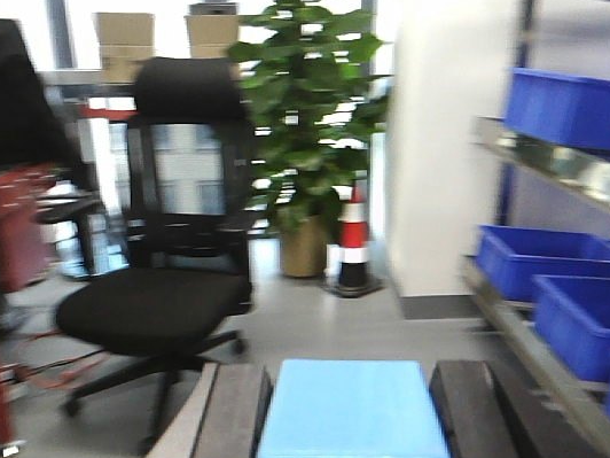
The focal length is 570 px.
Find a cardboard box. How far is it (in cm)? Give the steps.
Pixel: (125, 32)
Edges: (100, 48), (153, 48)
Size in the image = 153 - 100 = 53 px
Actual size ≈ 21.4 cm
Distance from the camera = focal length · actual size / size in the image = 570 · 21.4 / 53 = 230.2 cm
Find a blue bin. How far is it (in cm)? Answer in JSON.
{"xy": [571, 110], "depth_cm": 140.1}
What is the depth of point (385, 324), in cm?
235.7
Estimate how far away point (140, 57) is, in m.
2.415
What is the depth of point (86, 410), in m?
1.817
